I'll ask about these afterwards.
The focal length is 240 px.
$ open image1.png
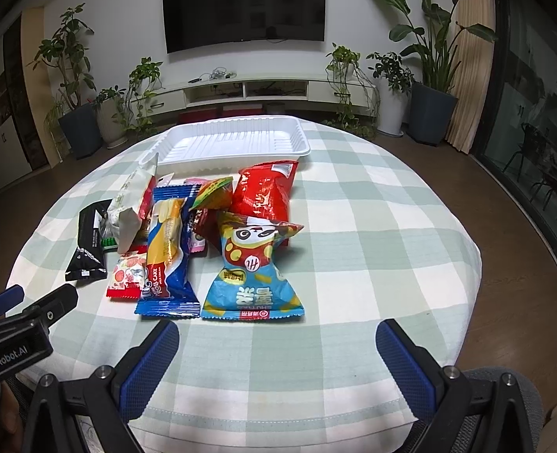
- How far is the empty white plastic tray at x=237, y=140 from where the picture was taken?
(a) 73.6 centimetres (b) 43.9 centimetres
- (b) 43.9 centimetres
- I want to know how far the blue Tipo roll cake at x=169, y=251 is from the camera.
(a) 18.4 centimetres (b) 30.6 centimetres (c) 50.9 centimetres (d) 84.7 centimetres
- (a) 18.4 centimetres
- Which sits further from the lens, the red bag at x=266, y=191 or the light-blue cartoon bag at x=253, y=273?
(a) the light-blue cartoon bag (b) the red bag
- (b) the red bag
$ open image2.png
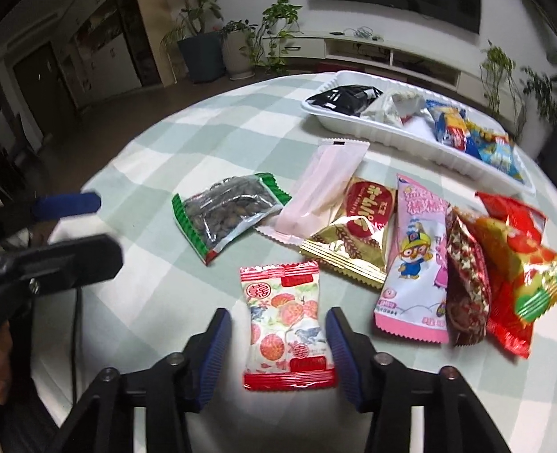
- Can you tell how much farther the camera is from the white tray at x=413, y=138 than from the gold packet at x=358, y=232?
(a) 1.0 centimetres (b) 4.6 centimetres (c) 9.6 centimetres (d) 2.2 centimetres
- (b) 4.6 centimetres
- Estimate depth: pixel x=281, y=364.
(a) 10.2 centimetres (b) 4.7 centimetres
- (a) 10.2 centimetres
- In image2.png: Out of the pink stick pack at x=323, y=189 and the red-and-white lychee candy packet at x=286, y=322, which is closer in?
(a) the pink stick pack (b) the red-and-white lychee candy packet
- (b) the red-and-white lychee candy packet
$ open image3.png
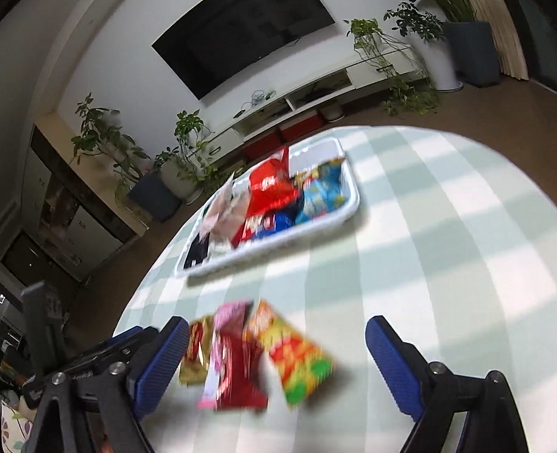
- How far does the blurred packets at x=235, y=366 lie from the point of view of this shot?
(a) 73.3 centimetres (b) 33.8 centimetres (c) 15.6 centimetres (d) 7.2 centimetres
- (c) 15.6 centimetres
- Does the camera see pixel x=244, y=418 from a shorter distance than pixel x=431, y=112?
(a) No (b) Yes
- (b) Yes
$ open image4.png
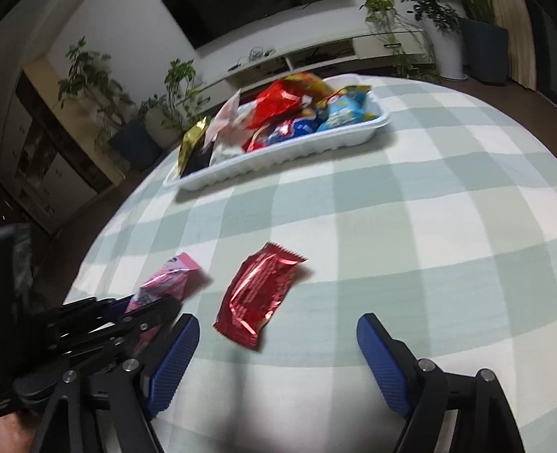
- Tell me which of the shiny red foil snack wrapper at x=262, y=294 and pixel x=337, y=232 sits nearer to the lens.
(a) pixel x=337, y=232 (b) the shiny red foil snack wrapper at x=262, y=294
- (b) the shiny red foil snack wrapper at x=262, y=294
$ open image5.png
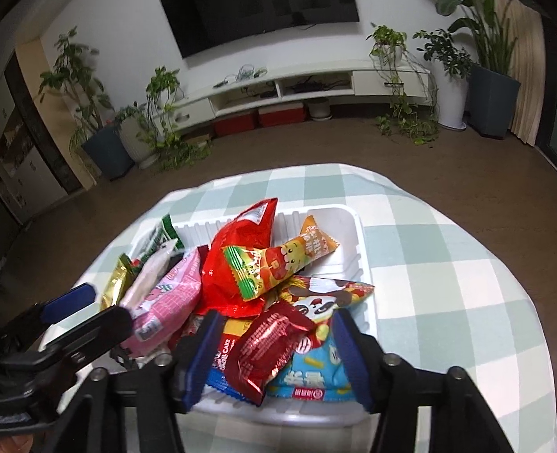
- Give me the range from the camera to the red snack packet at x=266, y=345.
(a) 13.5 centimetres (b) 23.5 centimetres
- (a) 13.5 centimetres
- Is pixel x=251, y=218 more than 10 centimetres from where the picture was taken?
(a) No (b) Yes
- (b) Yes
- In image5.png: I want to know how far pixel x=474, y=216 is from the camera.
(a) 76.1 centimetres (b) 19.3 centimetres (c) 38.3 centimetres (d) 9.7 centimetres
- (a) 76.1 centimetres
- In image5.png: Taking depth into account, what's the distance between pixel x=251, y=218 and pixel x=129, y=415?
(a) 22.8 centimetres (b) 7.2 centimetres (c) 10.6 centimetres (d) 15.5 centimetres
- (a) 22.8 centimetres
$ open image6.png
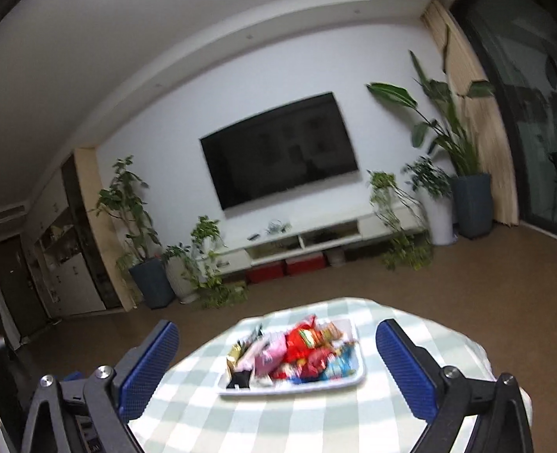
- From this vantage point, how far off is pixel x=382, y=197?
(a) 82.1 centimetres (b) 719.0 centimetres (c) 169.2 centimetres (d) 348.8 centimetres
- (c) 169.2 centimetres
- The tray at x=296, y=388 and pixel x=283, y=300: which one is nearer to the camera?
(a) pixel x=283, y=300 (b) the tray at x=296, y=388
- (b) the tray at x=296, y=388
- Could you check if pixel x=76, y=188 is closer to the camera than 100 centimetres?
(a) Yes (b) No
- (b) No
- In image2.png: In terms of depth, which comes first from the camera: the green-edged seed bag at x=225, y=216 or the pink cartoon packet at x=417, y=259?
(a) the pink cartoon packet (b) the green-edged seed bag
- (a) the pink cartoon packet
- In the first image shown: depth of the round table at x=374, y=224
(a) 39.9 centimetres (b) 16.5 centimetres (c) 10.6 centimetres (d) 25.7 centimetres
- (d) 25.7 centimetres
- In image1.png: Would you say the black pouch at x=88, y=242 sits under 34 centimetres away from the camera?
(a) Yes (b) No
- (a) Yes
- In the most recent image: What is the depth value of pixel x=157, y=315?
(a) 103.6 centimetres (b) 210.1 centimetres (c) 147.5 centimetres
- (b) 210.1 centimetres
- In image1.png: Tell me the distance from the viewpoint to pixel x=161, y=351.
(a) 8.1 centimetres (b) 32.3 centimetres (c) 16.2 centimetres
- (a) 8.1 centimetres
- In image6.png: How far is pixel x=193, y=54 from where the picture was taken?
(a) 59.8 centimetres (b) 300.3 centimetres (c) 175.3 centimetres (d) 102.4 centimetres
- (c) 175.3 centimetres
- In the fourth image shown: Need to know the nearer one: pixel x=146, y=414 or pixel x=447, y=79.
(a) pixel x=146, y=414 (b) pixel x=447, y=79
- (a) pixel x=146, y=414
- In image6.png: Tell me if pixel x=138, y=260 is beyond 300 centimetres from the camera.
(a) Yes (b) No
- (b) No
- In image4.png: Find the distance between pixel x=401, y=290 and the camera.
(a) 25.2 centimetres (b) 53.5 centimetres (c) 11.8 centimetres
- (c) 11.8 centimetres
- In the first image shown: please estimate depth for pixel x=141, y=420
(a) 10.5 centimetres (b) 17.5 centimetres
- (a) 10.5 centimetres
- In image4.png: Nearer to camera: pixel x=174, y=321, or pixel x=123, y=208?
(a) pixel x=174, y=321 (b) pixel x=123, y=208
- (a) pixel x=174, y=321
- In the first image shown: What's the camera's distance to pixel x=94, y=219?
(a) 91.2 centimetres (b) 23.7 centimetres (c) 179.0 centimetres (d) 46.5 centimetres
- (b) 23.7 centimetres
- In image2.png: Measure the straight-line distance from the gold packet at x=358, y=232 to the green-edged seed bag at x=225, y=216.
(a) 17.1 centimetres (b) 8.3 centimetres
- (b) 8.3 centimetres
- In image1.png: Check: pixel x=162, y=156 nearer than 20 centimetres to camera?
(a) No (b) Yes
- (a) No
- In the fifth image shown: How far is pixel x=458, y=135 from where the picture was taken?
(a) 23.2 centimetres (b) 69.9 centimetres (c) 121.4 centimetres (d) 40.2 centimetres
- (c) 121.4 centimetres
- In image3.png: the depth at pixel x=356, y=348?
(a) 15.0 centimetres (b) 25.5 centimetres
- (a) 15.0 centimetres
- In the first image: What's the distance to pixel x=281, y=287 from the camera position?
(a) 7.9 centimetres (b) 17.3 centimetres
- (b) 17.3 centimetres
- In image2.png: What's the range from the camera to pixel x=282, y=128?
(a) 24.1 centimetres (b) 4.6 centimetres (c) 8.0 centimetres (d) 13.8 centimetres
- (a) 24.1 centimetres
